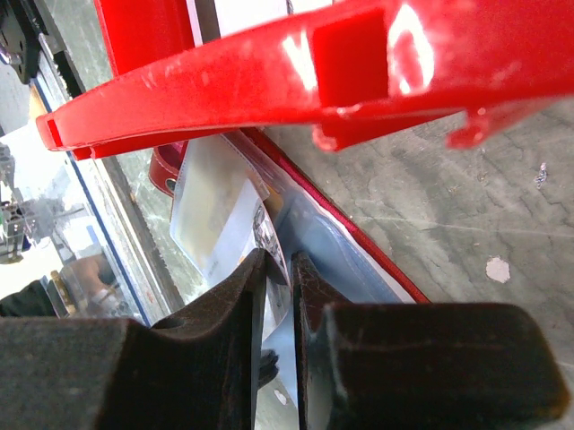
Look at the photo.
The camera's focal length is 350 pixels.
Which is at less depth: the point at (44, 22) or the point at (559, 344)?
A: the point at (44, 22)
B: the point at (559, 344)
B
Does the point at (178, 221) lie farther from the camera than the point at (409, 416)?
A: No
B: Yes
B
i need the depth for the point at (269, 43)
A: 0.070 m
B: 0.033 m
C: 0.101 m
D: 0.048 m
B
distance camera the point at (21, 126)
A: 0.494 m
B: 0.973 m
A
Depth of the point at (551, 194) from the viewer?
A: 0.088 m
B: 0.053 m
A
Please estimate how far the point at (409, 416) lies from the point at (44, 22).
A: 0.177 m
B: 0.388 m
B
